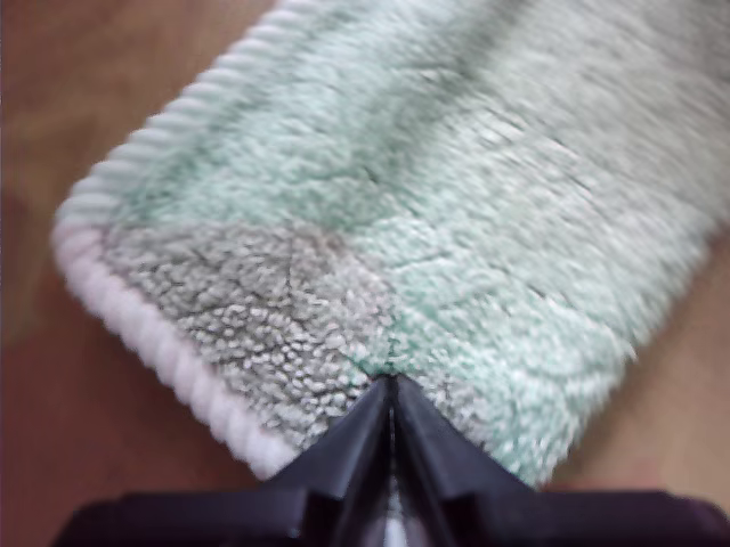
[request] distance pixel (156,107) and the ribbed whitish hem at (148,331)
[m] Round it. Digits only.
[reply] 0.07
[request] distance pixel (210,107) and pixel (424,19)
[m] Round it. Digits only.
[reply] 0.07
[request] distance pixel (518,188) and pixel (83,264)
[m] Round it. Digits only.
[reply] 0.12
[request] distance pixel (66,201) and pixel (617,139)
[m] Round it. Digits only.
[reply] 0.15
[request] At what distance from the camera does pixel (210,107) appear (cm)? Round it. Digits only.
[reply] 14
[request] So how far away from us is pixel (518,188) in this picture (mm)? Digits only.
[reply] 143
